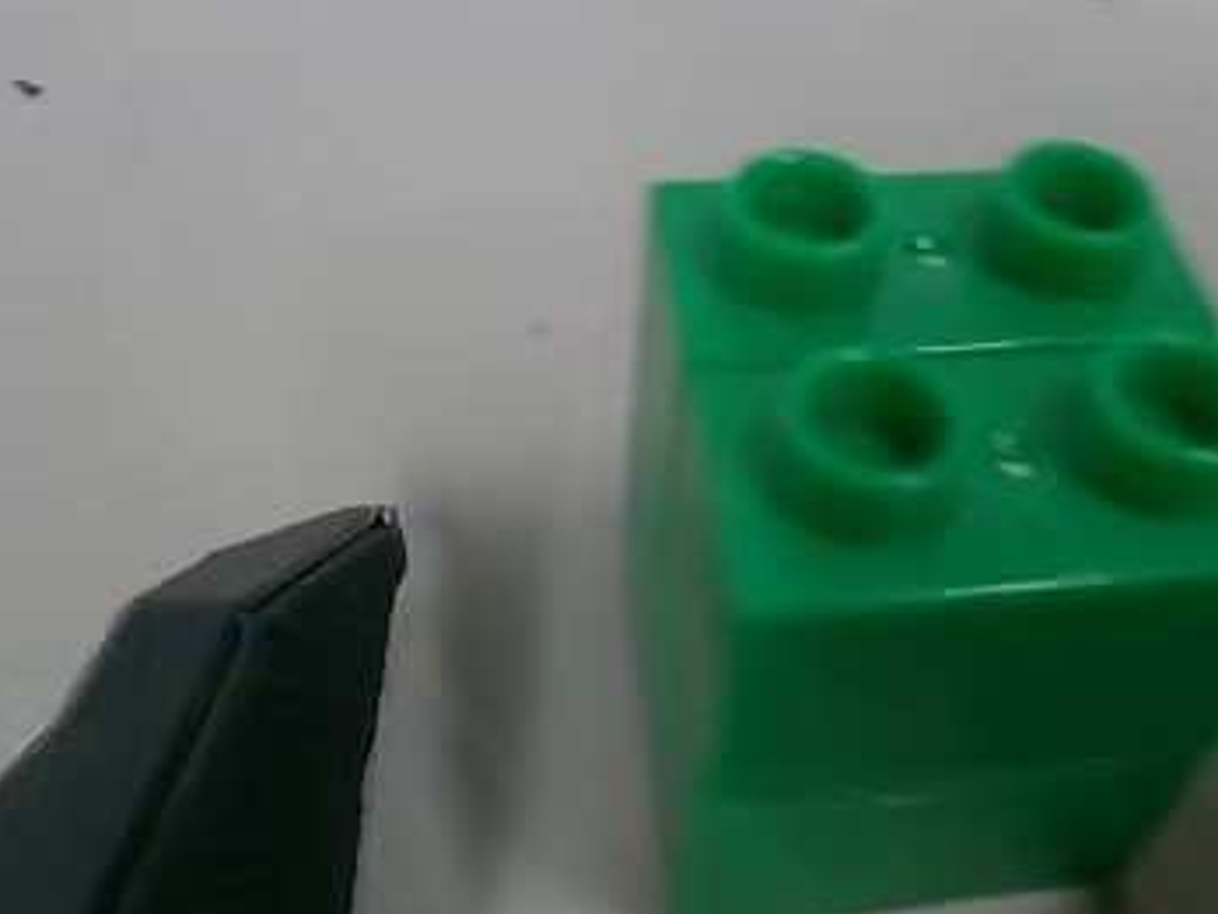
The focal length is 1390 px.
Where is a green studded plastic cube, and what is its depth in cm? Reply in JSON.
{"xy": [981, 541], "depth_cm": 7.1}
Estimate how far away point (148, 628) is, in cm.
7.4
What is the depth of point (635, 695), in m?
0.104
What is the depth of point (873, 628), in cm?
6.8
